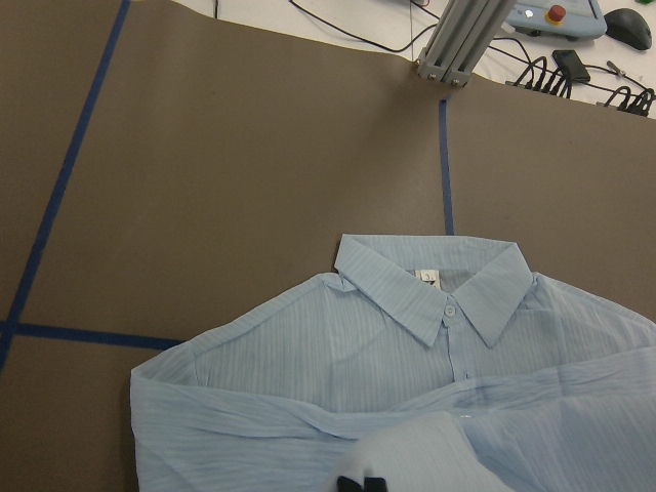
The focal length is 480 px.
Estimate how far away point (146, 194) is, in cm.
46.7
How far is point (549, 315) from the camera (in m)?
0.51
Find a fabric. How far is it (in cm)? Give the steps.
Position in the image: (344, 358)
Edge pixels: (136, 437), (549, 278)
Size in the image = √((549 - 136)² + (437 - 278)²) = 443 px
Real size ≈ 43.8 cm
Distance from the camera = focal length × real size / size in the image = 480 × 43.8 / 443 = 47.5 cm
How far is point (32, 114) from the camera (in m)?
0.48
